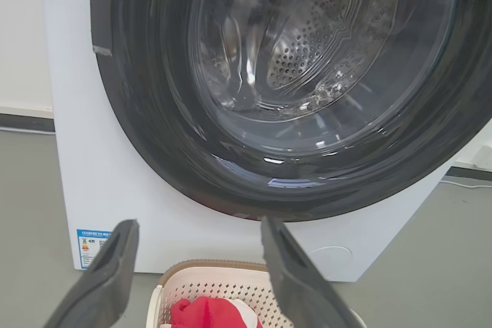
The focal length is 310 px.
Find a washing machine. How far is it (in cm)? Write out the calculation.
Pixel: (279, 91)
Edges: (55, 123), (486, 123)
Size in pixels = 486 - 55 = 431 px
Physical size ~ 53.4 cm
Depth = focal length * physical size / size in pixels = 310 * 53.4 / 431 = 38.4 cm
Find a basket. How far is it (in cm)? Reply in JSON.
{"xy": [197, 278], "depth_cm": 49.3}
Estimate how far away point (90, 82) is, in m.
0.352
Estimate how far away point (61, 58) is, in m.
0.333
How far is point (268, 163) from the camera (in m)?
0.424
